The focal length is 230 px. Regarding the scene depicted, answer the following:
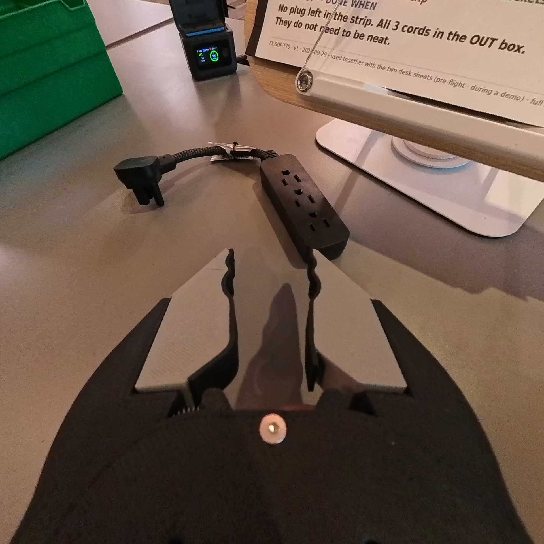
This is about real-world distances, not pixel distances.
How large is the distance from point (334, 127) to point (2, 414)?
15.59 inches

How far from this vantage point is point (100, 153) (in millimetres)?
285

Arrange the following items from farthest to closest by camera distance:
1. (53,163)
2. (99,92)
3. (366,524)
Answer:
(99,92), (53,163), (366,524)

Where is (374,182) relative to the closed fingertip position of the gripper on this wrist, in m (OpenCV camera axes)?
(0.108, -0.080, 0.087)

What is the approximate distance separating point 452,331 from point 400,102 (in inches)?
6.10

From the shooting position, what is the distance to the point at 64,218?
23.3 cm

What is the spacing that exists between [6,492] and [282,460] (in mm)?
195

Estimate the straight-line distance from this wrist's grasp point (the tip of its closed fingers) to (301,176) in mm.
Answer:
100

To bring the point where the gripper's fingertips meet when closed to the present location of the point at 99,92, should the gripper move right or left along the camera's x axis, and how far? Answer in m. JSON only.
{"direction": "left", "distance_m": 0.250}

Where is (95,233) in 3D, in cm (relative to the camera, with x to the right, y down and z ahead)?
(-17.1, -3.8, 22.2)

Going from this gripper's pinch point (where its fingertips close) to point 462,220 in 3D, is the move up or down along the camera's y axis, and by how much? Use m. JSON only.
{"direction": "up", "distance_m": 0.033}

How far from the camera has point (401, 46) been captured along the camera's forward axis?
13.9cm

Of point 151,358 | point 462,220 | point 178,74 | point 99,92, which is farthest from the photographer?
point 178,74

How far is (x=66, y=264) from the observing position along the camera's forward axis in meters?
0.205

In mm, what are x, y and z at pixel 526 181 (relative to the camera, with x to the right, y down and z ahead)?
(251, -89, 225)

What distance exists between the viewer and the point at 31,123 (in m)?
0.289

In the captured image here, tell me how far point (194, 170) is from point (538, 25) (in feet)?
0.874

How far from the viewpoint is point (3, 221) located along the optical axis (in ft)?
0.767

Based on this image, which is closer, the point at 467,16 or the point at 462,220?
the point at 467,16

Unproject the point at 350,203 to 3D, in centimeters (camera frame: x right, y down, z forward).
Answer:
(7.8, -6.8, 22.7)

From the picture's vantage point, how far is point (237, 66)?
0.391 metres

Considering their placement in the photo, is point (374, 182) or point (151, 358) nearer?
point (151, 358)

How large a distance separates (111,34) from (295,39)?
0.590 meters

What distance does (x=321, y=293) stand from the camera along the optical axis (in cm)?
9.6

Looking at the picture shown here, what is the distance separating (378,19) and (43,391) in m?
0.323

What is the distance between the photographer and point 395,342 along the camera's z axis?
75mm

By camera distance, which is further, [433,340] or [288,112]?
[288,112]
